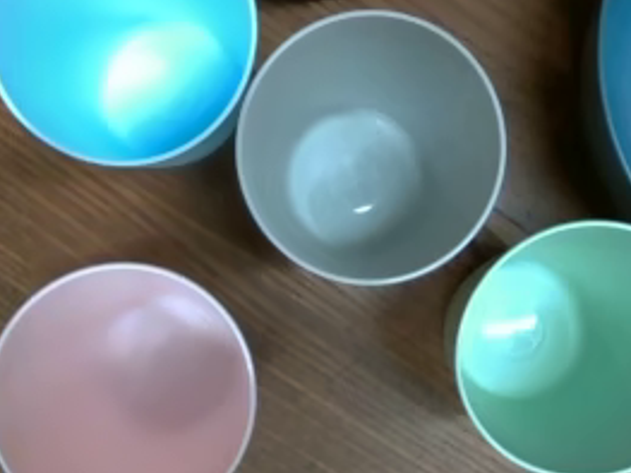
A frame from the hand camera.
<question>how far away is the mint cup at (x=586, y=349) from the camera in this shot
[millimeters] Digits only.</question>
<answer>296</answer>
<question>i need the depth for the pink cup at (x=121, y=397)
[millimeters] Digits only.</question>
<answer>292</answer>
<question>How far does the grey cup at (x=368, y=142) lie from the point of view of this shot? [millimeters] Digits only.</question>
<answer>304</answer>
